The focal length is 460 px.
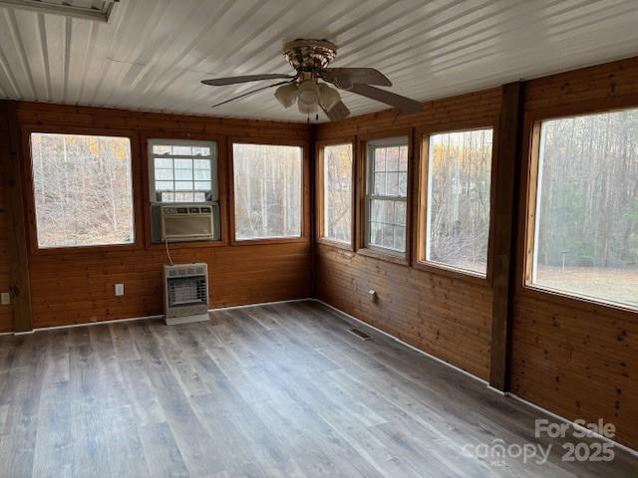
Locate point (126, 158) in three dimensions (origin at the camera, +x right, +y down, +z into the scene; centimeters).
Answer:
(-211, -88, 500)

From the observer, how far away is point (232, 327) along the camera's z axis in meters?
4.99

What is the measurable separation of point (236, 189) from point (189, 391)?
2.80 metres

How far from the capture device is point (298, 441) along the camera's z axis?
2791 mm

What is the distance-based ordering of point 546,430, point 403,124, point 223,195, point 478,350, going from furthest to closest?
point 223,195 → point 403,124 → point 478,350 → point 546,430

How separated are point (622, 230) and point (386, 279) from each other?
7.59ft

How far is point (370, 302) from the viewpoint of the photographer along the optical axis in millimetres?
4992

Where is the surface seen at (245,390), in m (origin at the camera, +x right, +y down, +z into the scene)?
(-0.56, 1.16, 3.48)

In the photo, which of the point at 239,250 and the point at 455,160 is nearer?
the point at 455,160

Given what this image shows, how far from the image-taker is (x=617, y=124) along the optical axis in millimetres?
2754

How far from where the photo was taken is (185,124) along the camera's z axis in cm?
524

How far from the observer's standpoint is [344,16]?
207 cm

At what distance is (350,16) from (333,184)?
12.1 ft

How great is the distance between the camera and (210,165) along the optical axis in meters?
5.43

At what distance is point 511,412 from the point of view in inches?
125

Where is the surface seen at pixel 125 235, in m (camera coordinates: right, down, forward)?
(-2.16, -0.04, 5.09)

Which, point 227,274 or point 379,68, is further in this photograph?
point 227,274

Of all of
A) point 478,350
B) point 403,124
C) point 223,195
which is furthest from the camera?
point 223,195

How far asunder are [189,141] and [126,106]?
32.0 inches

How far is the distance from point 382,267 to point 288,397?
1870mm

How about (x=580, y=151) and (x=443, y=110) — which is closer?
(x=580, y=151)

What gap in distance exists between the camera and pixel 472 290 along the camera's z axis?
371 centimetres

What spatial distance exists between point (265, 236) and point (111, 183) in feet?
6.24
